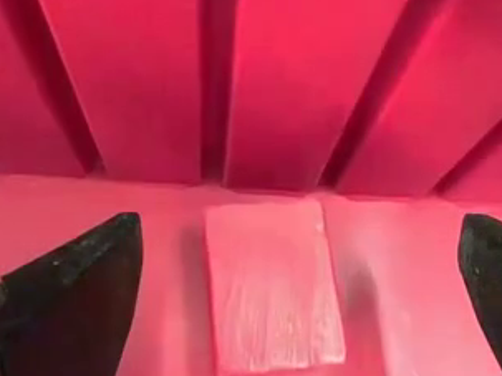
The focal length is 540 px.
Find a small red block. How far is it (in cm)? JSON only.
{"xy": [275, 310], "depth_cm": 12.6}
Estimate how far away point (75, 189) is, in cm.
15.2
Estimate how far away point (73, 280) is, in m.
0.076
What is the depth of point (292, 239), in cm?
13.4
